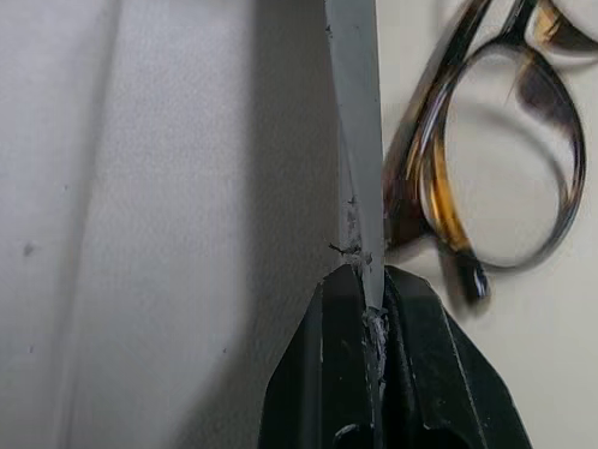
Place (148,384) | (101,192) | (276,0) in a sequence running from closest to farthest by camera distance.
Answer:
(148,384)
(101,192)
(276,0)

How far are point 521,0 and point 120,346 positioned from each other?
14.2 centimetres

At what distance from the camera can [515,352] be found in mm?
101

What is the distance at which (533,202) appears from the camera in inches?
4.50

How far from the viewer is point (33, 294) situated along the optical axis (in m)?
0.11

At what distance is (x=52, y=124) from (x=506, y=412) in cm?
12.4

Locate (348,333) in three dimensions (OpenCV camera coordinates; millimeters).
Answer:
(7, 16, 69)

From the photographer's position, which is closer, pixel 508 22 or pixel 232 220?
pixel 232 220

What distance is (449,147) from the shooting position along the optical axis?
120mm

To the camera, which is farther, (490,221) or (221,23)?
(221,23)

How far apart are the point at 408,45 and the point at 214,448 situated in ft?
0.37

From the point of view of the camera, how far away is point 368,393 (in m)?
0.06

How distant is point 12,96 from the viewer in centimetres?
13.0

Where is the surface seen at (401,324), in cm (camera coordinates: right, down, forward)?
(1.6, 1.5, 7.0)

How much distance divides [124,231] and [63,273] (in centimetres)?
1.6

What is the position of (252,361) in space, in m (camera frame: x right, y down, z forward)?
(-0.010, 0.029, 0.098)

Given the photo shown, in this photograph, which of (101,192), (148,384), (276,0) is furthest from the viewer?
(276,0)

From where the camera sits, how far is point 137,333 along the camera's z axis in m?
0.10

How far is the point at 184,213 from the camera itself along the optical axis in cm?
11.3

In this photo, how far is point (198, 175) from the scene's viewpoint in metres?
0.12

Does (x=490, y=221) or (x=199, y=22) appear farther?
(x=199, y=22)

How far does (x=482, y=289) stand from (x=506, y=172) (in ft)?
0.11

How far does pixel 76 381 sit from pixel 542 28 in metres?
0.15
